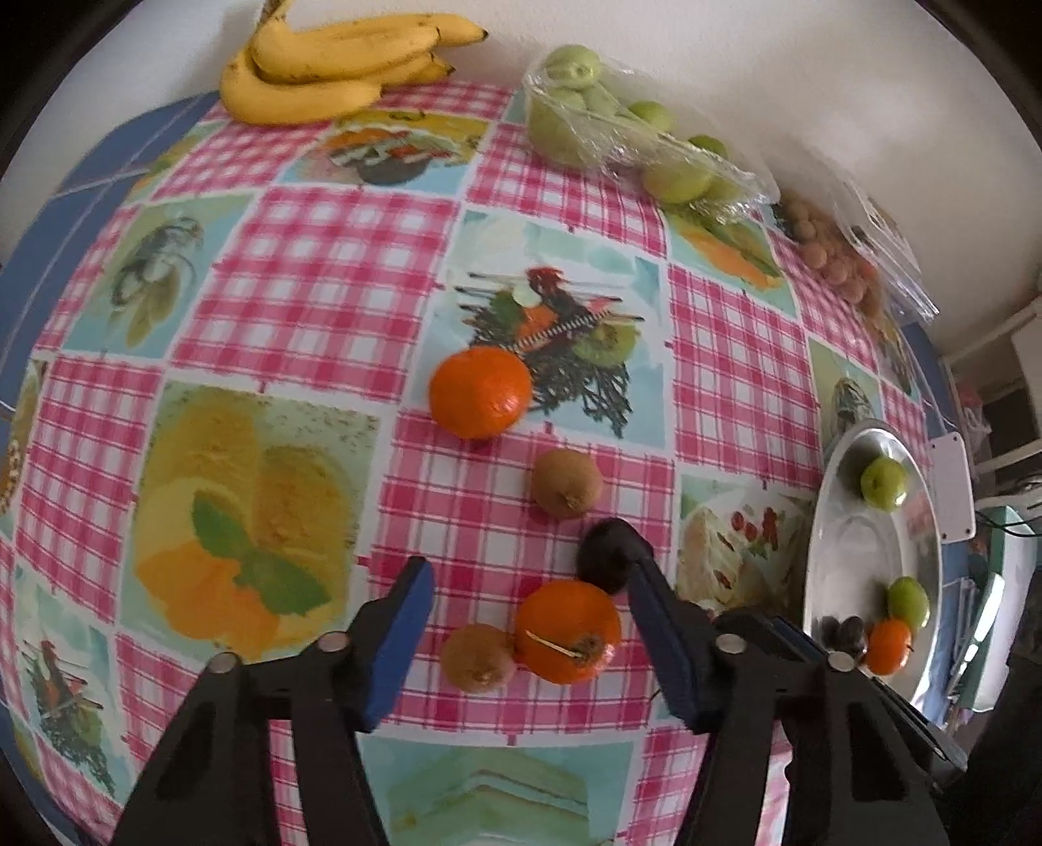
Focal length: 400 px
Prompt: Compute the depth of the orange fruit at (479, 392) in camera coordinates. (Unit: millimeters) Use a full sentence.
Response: The range from the camera to the orange fruit at (479, 392) is 131 millimeters.

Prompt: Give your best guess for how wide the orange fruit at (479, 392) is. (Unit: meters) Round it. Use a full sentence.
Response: The orange fruit at (479, 392) has a width of 0.04 meters.

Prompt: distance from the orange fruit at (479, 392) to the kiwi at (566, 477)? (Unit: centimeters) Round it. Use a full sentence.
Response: The distance from the orange fruit at (479, 392) to the kiwi at (566, 477) is 4 centimeters.

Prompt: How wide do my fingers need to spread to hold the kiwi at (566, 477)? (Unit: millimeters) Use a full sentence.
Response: The real-world width of the kiwi at (566, 477) is close to 25 millimeters.

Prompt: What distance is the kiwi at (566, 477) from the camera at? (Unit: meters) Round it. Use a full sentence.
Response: The kiwi at (566, 477) appears at a camera distance of 0.14 meters.

